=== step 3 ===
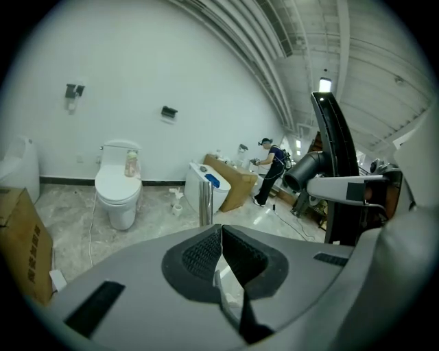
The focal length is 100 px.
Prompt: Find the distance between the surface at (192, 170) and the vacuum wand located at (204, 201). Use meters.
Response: Around 1.15 metres

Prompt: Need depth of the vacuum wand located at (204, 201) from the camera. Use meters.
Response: Around 0.23 metres

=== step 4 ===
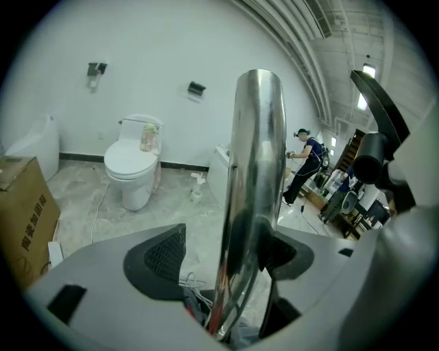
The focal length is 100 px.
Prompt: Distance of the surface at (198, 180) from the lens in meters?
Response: Around 1.38 metres

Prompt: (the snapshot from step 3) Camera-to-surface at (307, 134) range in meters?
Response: Around 3.36 metres

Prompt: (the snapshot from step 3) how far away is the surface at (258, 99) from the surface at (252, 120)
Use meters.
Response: Around 0.52 metres

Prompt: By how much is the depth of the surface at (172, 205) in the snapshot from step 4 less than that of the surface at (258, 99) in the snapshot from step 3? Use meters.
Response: 1.12 metres

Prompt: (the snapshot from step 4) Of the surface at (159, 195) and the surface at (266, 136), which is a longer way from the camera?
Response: The surface at (159, 195)

